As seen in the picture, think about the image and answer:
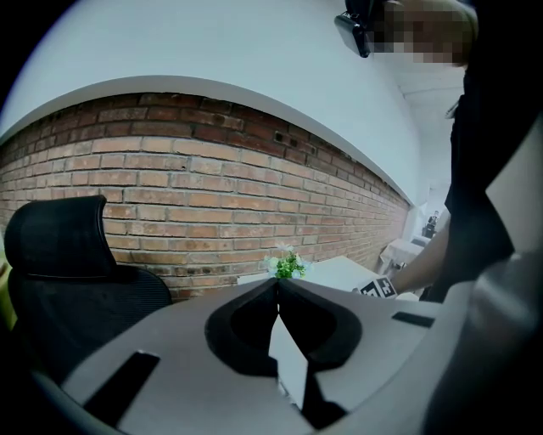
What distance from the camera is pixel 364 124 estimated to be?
1.698 feet

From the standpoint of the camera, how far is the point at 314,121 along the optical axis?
40.3 centimetres

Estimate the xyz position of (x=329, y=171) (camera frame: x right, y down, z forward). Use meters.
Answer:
(0.319, -0.256, 0.660)

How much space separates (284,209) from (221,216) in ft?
0.910

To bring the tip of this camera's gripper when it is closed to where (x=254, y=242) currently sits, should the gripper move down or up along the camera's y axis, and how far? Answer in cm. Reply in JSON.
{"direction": "down", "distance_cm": 6.0}

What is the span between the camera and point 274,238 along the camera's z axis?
0.598 metres

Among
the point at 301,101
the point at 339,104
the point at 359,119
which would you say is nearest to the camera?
the point at 301,101

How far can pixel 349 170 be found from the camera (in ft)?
2.406

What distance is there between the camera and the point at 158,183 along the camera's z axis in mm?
346

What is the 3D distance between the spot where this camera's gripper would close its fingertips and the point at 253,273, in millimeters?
537

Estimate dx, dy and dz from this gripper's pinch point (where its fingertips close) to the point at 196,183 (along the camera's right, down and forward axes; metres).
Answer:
(-0.276, -0.170, 0.295)

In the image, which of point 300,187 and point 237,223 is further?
point 300,187

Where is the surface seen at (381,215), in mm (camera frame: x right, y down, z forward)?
(1172, -18, 1139)

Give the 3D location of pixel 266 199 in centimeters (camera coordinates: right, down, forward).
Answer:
(-2.4, -7.5, 53.7)

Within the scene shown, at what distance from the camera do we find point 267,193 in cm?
53.2

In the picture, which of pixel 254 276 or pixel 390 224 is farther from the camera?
pixel 390 224

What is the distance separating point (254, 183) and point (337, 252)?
2.562 feet

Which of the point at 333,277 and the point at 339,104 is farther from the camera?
the point at 333,277

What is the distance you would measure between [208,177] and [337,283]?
77.0 centimetres

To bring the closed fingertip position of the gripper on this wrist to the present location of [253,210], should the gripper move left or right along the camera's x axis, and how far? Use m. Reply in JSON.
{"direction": "left", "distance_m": 0.087}

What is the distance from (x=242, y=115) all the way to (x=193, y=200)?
36.5 cm

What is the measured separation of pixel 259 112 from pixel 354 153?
0.530 metres

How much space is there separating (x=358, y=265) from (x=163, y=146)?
1239 mm

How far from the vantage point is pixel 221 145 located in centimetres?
41.0

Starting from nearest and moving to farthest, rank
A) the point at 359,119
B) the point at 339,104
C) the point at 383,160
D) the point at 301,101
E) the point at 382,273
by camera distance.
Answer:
1. the point at 301,101
2. the point at 339,104
3. the point at 359,119
4. the point at 383,160
5. the point at 382,273

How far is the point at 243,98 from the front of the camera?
12.64 inches

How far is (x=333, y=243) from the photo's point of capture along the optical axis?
825 millimetres
